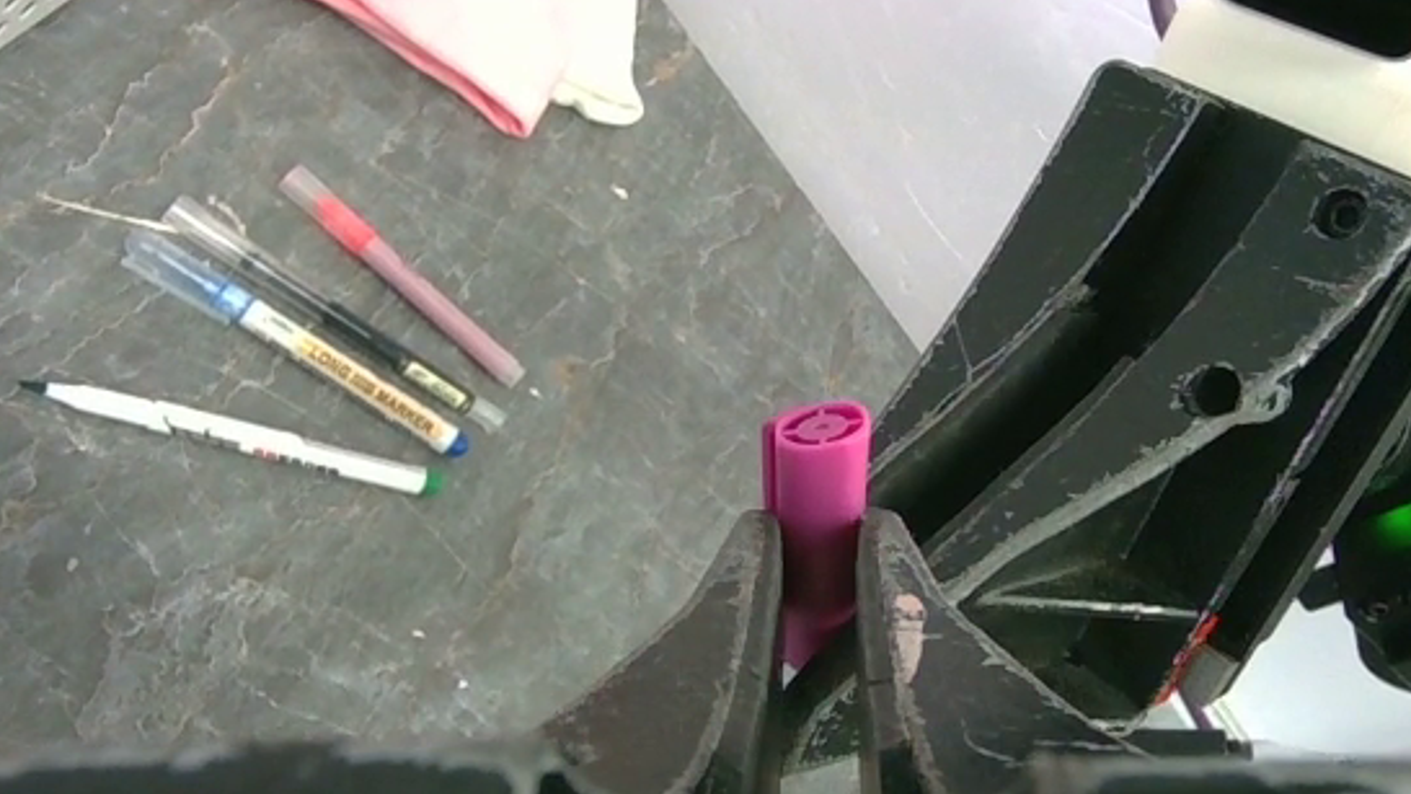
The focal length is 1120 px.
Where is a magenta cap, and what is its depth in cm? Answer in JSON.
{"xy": [815, 446], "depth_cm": 13.4}
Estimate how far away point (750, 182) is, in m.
0.669
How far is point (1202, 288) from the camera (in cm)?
17.1
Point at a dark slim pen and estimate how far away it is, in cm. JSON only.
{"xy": [228, 246], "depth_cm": 40.3}
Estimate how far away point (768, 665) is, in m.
0.093
